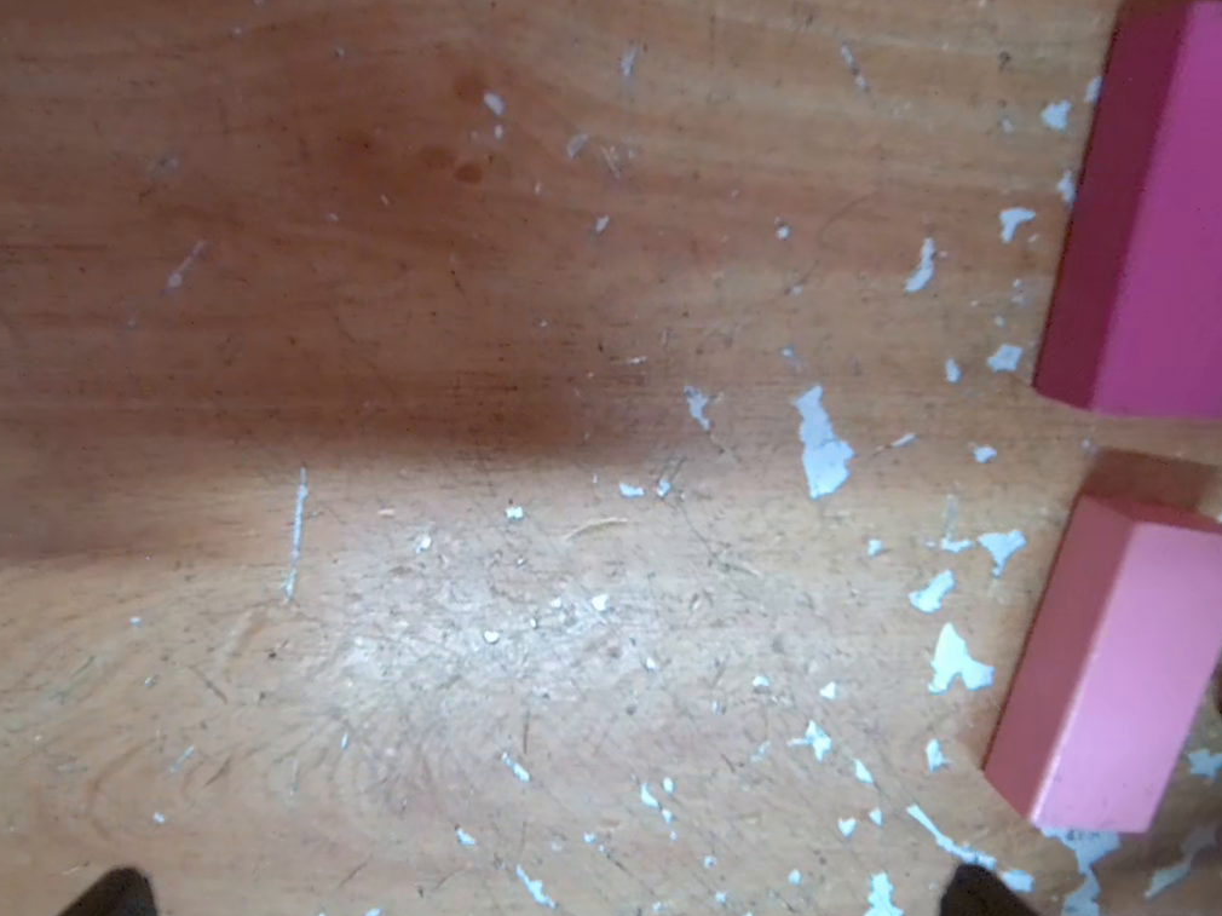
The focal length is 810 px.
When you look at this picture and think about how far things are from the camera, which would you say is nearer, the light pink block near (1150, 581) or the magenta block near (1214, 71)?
the magenta block
